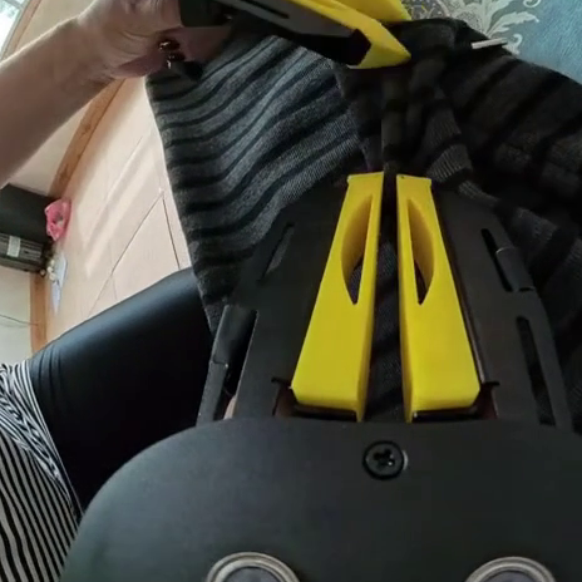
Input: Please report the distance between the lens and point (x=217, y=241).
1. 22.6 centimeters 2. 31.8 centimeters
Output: 2
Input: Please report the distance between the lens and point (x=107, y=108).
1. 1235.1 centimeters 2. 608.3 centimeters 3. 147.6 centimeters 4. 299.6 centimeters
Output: 4
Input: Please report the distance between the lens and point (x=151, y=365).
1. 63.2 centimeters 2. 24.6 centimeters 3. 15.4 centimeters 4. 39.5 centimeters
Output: 4
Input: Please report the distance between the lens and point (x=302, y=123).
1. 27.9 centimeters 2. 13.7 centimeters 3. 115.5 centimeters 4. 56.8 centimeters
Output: 1
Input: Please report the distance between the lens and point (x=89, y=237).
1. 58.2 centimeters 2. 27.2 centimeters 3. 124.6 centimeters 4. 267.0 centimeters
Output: 4
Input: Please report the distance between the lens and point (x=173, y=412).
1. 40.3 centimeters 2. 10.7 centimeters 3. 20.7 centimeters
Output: 1
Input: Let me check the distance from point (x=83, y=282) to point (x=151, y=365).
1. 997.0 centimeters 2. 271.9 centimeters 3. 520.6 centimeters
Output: 2
